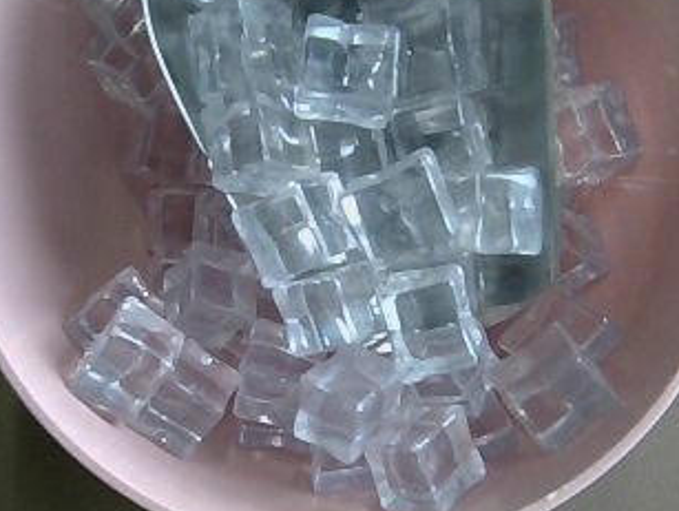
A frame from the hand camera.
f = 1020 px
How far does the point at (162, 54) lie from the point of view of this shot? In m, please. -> 0.265 m
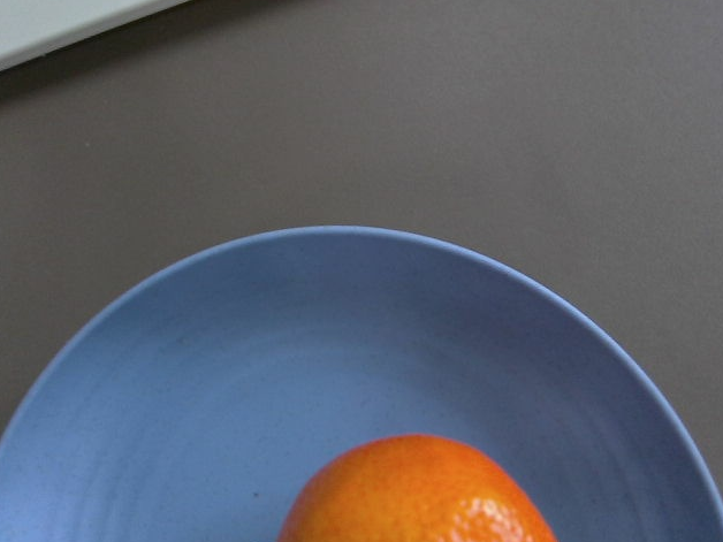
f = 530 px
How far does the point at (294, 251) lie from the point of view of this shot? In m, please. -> 0.170 m
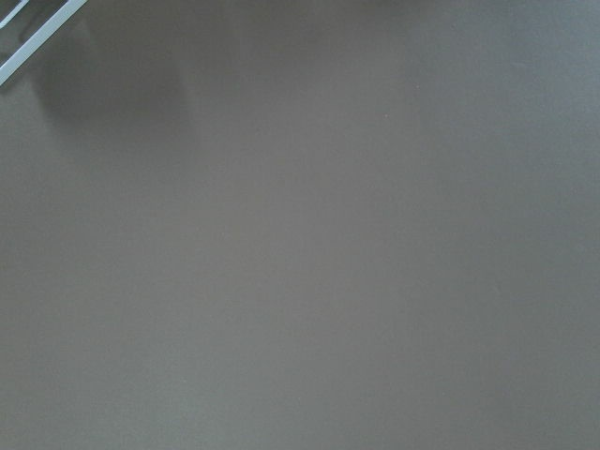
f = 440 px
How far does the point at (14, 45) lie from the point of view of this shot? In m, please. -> 0.359 m
